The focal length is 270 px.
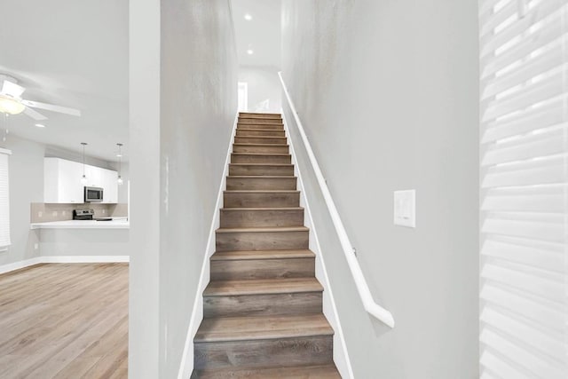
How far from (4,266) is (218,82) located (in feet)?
18.4

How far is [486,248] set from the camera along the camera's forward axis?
23.7 inches

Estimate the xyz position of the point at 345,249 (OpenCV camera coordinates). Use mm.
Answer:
(279, 273, 1242)

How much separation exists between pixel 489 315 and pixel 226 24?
3454 mm

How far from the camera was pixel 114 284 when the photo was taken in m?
4.20

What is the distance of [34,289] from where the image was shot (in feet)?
13.2

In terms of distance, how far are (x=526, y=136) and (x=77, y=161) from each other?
8758 millimetres

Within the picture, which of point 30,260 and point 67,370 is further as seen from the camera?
point 30,260

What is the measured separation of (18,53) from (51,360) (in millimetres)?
2681

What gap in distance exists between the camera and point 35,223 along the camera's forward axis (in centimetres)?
571

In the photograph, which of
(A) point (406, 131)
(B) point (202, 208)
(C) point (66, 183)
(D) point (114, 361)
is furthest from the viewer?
(C) point (66, 183)

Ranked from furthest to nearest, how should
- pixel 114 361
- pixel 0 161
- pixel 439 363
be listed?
pixel 0 161
pixel 114 361
pixel 439 363

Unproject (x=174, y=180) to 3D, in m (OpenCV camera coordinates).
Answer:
(-0.48, -0.04, 1.21)

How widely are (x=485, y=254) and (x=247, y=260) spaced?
5.45ft

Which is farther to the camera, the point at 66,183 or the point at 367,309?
the point at 66,183

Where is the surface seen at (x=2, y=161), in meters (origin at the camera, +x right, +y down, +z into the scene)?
(-5.11, -0.52, 4.98)

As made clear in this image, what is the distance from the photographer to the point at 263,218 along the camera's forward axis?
98.9 inches

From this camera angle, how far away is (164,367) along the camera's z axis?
3.55 ft

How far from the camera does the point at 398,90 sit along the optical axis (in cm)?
97

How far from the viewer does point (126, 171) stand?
862 centimetres

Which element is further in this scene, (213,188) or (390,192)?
(213,188)

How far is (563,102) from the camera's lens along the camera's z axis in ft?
1.53

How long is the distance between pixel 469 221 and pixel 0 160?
23.1 feet
